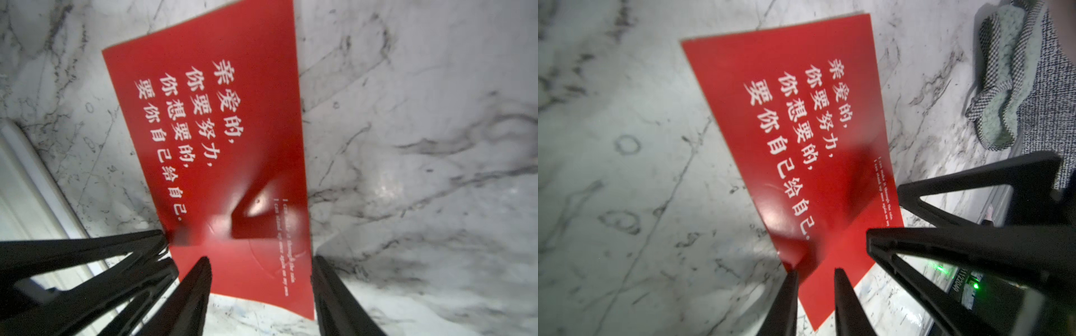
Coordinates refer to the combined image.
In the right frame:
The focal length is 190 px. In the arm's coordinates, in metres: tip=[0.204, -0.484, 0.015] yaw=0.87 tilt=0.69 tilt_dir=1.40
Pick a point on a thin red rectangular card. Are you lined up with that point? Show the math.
Thin red rectangular card: pixel (800, 130)
Spot straight below the gripper: (812, 276)
Offset right in the image ≈ -0.008 m
Offset up in the image ≈ 0.068 m
Image right, in the arm's axes = (cos(yaw), sin(yaw)) = (cos(0.87), sin(0.87)) = (0.645, 0.764)
Image up, in the arm's axes = (-sin(yaw), cos(yaw)) = (-0.764, 0.645)
Move = offset right × image right + offset up × image up = -0.008 × (0.645, 0.764) + 0.068 × (-0.764, 0.645) = (-0.057, 0.038) m
Target = tip + move = (0.204, -0.484) + (-0.057, 0.038) = (0.147, -0.446) m
Length of the move = √((-0.057)² + 0.038²) = 0.069 m
Lined up (within 0.02 m)? 0.069 ≥ 0.02, so no
